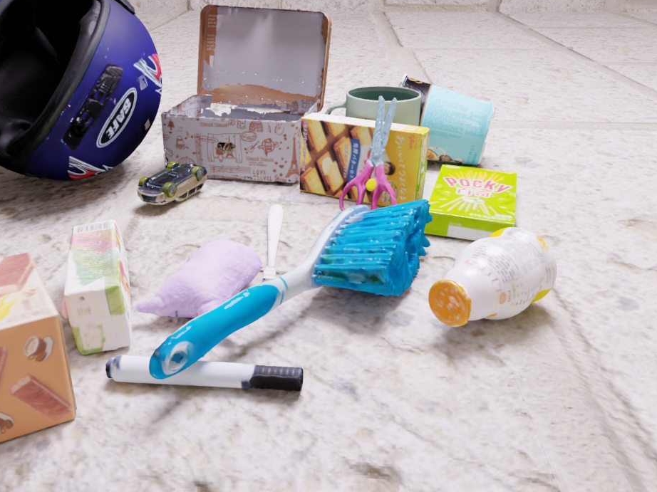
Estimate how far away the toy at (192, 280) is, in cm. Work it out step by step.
Edge pixels: (156, 315), (248, 247)
True size ≈ 9.2 cm
Apparent size = √((248 − 156)² + (315 − 247)²) = 114 px
Focal length ≈ 650 px
Distance from the camera = focal length × true size / apparent size = 650 × 9.2 / 114 = 52.5 cm
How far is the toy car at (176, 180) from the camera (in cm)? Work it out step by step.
Edge pixels: (142, 200), (204, 167)
True size ≈ 7.8 cm
Apparent size = √((204 − 142)² + (200 − 167)²) = 70 px
Distance from the camera = focal length × true size / apparent size = 650 × 7.8 / 70 = 72.4 cm
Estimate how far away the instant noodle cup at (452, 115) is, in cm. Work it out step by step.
Edge pixels: (400, 85), (493, 114)
True size ≈ 12.4 cm
Apparent size = √((493 − 400)² + (114 − 85)²) = 97 px
Distance from the camera = focal length × true size / apparent size = 650 × 12.4 / 97 = 83.1 cm
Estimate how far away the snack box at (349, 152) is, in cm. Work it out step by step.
Edge pixels: (299, 150), (427, 167)
True size ≈ 14.1 cm
Apparent size = √((427 − 299)² + (167 − 150)²) = 129 px
Distance from the camera = focal length × true size / apparent size = 650 × 14.1 / 129 = 71.0 cm
